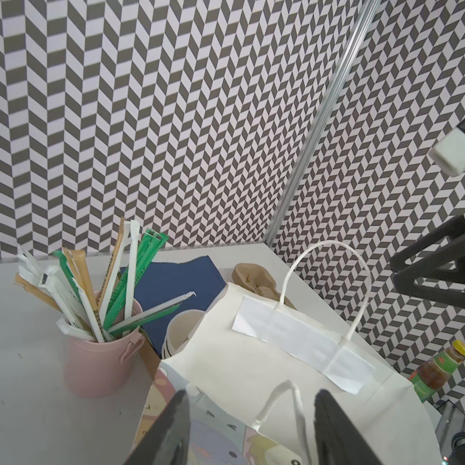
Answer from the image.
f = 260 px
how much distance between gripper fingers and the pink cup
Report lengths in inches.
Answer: 13.0 inches
